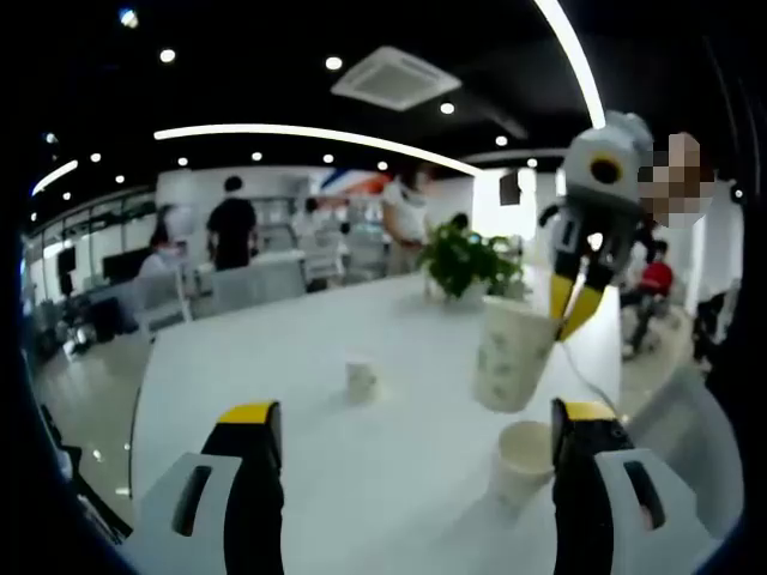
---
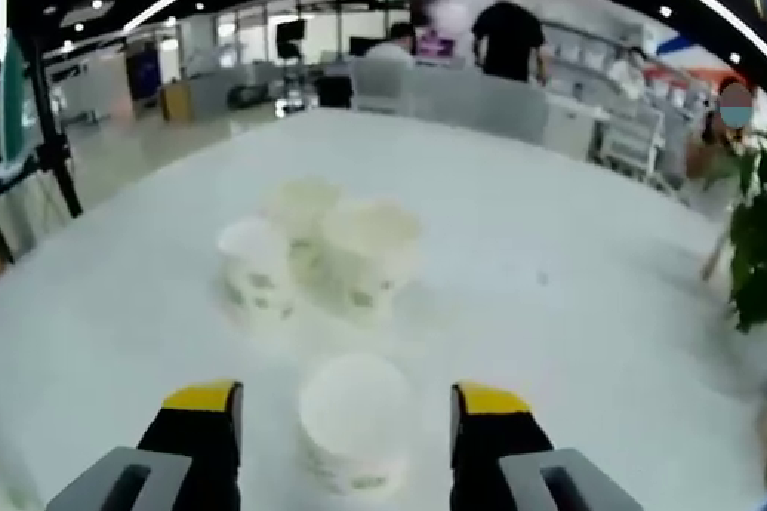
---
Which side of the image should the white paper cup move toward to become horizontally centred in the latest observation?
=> Right.
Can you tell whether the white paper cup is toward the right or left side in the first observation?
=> Right.
